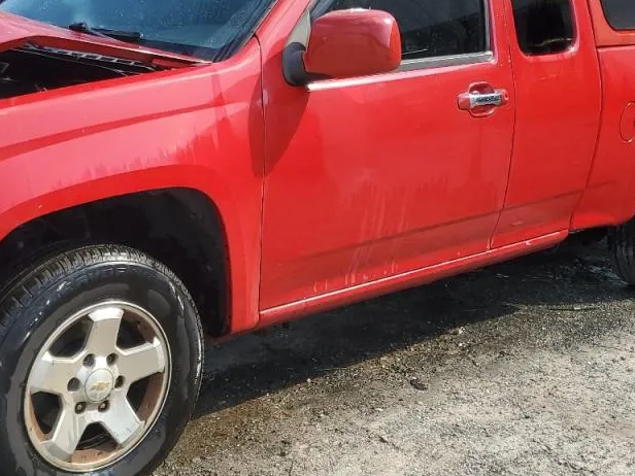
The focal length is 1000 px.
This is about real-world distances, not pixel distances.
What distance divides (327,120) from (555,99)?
4.16 feet

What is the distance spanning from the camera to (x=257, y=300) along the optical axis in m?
3.27

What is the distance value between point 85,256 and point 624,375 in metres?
2.53

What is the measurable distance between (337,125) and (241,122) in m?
0.39

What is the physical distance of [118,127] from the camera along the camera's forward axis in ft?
9.07

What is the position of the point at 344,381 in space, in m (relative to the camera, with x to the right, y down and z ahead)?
(0.10, 0.57, 4.05)

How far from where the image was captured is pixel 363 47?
2.96 m

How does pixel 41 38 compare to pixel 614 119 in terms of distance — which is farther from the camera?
pixel 614 119

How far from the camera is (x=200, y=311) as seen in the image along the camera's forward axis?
329 cm

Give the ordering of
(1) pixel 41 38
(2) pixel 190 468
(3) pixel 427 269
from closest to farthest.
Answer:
1. (1) pixel 41 38
2. (2) pixel 190 468
3. (3) pixel 427 269

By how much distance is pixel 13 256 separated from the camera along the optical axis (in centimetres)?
281

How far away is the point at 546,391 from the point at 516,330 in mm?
705

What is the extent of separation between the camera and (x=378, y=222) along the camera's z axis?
3.55 meters

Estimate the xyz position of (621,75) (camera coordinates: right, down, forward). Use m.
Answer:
(1.33, -0.72, 4.49)

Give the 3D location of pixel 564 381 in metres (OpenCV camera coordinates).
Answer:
(1.00, 0.58, 4.21)

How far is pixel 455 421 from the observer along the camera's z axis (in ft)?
12.3

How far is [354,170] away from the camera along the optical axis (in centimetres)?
338

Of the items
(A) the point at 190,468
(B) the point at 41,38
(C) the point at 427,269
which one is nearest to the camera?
(B) the point at 41,38

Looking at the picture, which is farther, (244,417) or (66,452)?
(244,417)

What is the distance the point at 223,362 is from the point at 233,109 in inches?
58.5

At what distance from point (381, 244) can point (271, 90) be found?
79 cm

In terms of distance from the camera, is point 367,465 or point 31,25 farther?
point 367,465

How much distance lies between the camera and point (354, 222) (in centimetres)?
346
